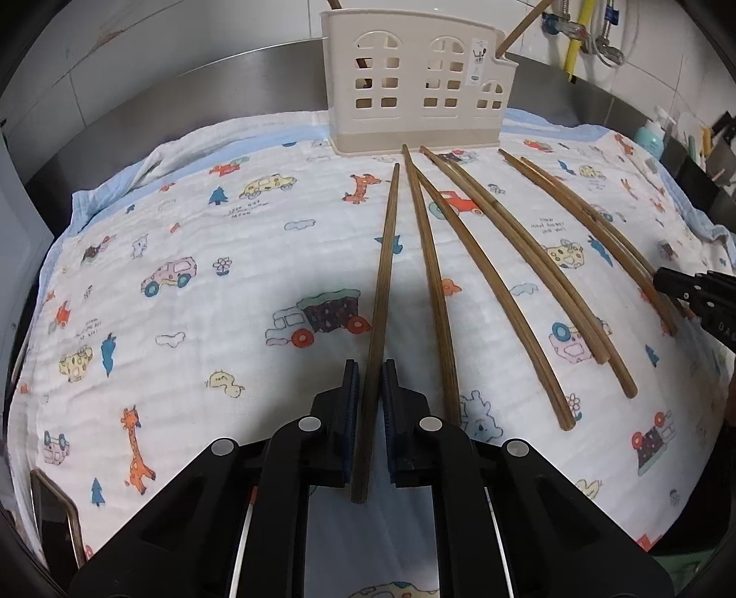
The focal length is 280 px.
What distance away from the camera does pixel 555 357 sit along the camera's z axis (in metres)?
0.13

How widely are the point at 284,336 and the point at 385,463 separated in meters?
0.08

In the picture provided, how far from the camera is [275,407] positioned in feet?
0.39

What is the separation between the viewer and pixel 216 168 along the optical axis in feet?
0.80

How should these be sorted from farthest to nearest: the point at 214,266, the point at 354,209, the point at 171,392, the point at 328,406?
the point at 354,209 → the point at 214,266 → the point at 171,392 → the point at 328,406

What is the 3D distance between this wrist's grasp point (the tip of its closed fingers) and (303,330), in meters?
0.04

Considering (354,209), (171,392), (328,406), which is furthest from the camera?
(354,209)

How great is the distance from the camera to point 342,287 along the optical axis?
0.16 meters

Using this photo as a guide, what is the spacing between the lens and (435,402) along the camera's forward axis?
0.12 m

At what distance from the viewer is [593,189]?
237 mm

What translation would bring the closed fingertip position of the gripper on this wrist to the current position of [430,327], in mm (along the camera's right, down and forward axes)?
(30, -20, 12)

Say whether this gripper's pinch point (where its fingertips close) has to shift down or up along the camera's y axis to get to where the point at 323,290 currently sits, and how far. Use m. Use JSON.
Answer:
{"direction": "up", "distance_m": 0.039}

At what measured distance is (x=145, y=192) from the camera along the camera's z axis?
234 mm

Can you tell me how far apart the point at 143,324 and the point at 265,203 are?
0.420 ft

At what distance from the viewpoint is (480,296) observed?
0.502 ft

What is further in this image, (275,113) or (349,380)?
(275,113)

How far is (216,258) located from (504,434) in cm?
19.8

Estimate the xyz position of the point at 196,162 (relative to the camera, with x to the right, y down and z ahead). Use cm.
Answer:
(-20.1, -15.5, 25.4)

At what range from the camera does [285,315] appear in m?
0.15

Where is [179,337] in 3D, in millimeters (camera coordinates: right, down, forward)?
(-111, 23, 136)

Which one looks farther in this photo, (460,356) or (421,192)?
(421,192)

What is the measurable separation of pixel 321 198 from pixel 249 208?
5.8 cm

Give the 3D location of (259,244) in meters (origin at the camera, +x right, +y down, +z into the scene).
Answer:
(-0.074, -0.035, 0.176)

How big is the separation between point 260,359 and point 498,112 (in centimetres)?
32.0

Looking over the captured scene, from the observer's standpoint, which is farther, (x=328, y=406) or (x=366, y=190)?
(x=366, y=190)

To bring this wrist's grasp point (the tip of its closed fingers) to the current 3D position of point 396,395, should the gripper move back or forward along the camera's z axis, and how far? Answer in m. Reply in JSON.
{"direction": "back", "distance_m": 0.036}

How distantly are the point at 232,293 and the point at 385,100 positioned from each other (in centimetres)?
20.0
